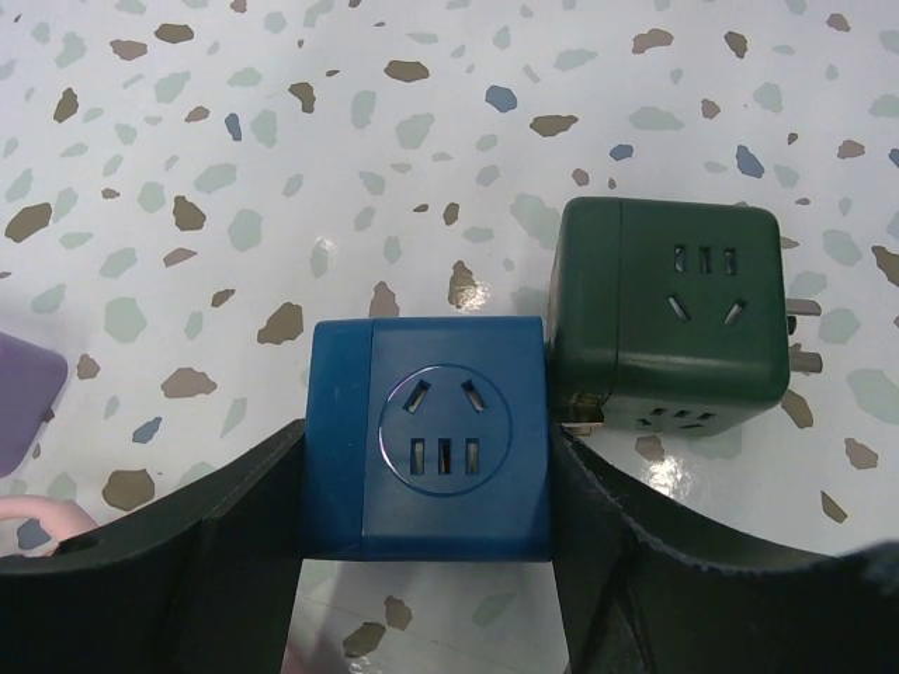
Which way would you flick the blue cube-shaped plastic socket adapter seen at column 429, row 427, right or left from the camera's view, to widen its gap to the dark green cube adapter seen at column 669, row 326? -> left
If you cut out the dark green cube adapter seen at column 669, row 326 and the blue cube-shaped plastic socket adapter seen at column 429, row 427 and pasted them in a row reversing their left-to-right order, which would be leftmost, the blue cube-shaped plastic socket adapter seen at column 429, row 427 or the dark green cube adapter seen at column 669, row 326? -> the dark green cube adapter
